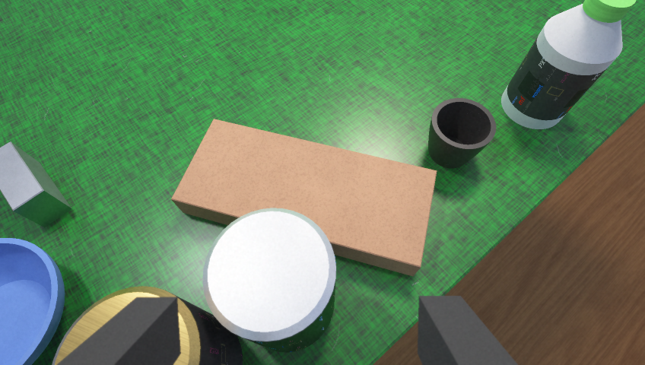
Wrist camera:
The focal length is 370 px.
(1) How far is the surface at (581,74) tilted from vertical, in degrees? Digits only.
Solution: 1
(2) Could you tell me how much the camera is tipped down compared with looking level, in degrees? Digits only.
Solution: 62
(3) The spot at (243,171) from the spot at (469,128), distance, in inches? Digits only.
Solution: 8
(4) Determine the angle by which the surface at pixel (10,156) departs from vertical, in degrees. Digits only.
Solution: 90
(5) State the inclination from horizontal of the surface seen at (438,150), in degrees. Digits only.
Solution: 80
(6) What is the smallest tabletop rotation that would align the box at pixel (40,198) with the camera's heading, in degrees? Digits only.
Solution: 42
